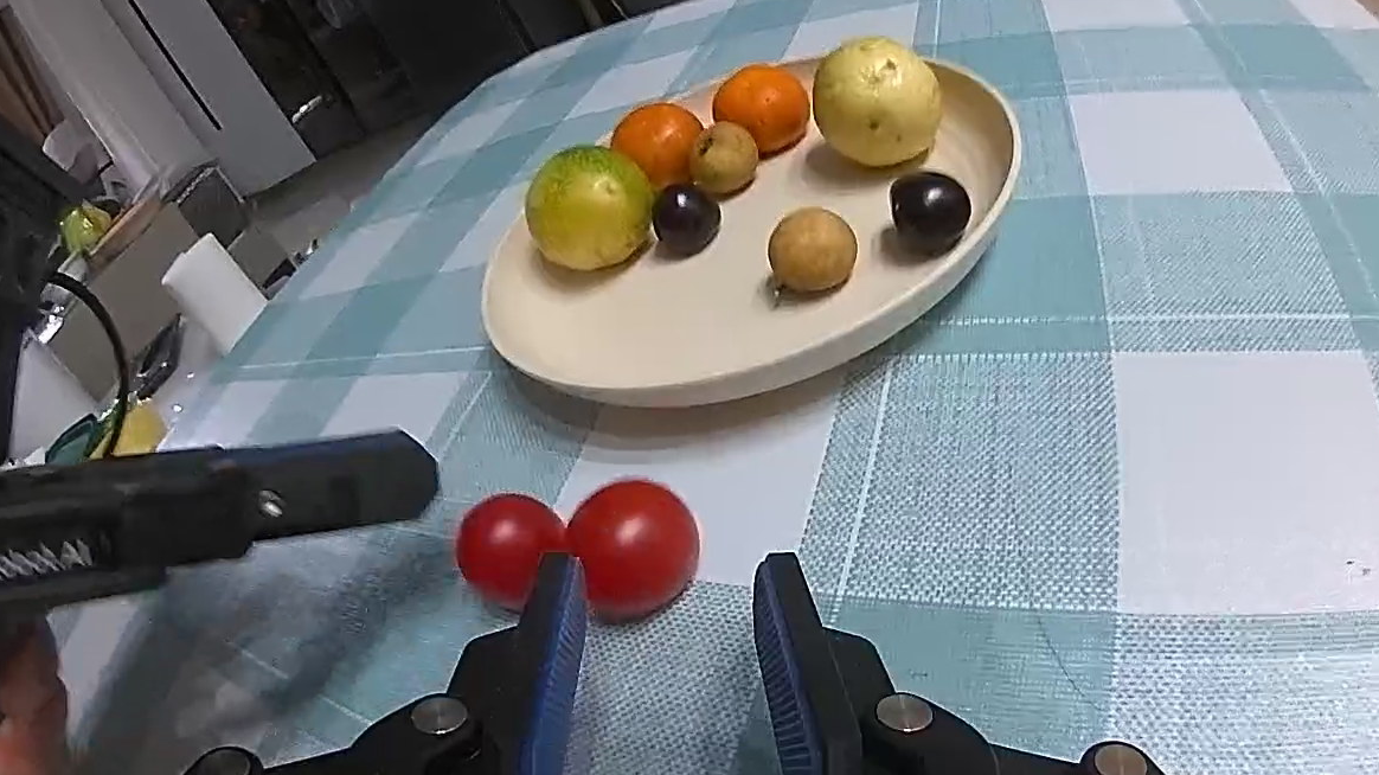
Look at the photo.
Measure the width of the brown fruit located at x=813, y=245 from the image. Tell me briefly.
About 1 in across.
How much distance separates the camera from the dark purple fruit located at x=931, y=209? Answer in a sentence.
The camera is 8 in from the dark purple fruit located at x=931, y=209.
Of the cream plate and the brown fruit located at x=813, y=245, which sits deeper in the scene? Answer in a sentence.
The cream plate is further away.
